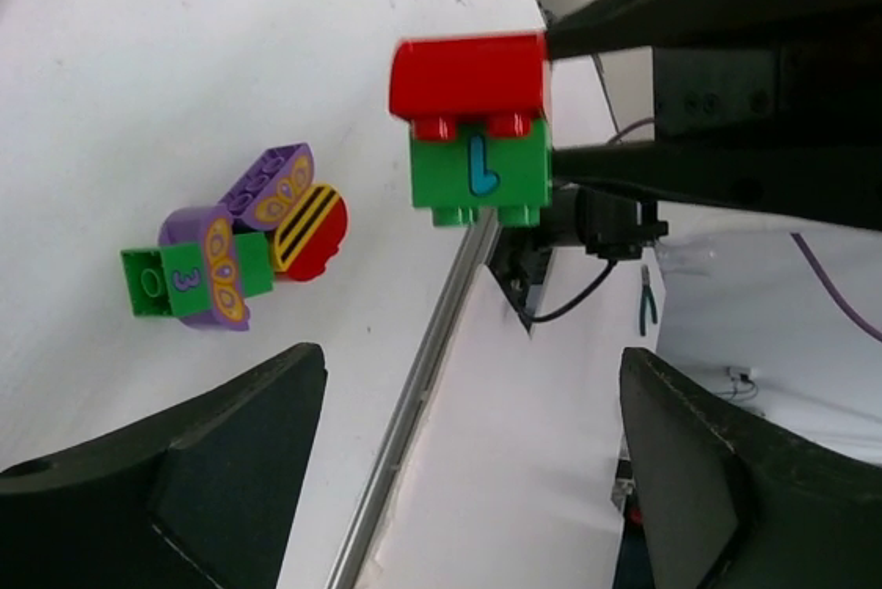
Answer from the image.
To grasp the red lego at (448, 80), the gripper must open about 18 mm.
A ruler laid along the red lego at (448, 80) would read about 33 mm.
From where the picture was taken, the green brick at (510, 182) is about 143 mm away.
